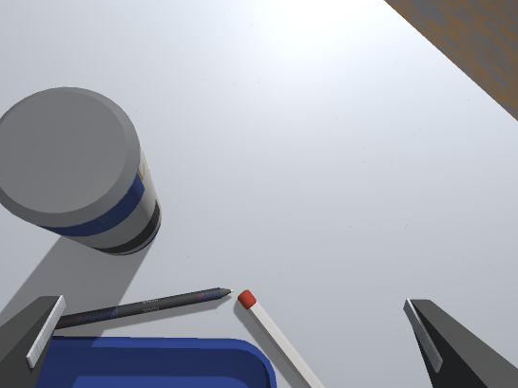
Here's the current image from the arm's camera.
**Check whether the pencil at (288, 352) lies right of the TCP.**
yes

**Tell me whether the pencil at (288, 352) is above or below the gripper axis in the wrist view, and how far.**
The end-effector-frame vertical offset from the gripper line to the pencil at (288, 352) comes out to 13.0 centimeters down.

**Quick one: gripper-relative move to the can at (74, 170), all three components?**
To land the fingertips on the can at (74, 170), translate the gripper 5.5 centimeters left, 2.2 centimeters up and 3.8 centimeters forward.

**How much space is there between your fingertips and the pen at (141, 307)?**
The distance separating the pen at (141, 307) from the fingertips is 15.2 centimeters.

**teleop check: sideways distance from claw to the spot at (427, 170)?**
To line the gripper up with the spot at (427, 170), it needs to move 15.2 centimeters right.

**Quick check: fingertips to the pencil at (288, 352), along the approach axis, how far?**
Along where the gripper points, the separation between its tips and the pencil at (288, 352) is 8.3 centimeters.

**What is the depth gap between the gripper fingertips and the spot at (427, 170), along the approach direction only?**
The spot at (427, 170) lies ahead of the gripper tips, along the gripper axis, by 19.0 centimeters.

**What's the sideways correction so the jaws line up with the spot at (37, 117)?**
The side offset from the fingertips to the spot at (37, 117) works out to 7.0 centimeters left.

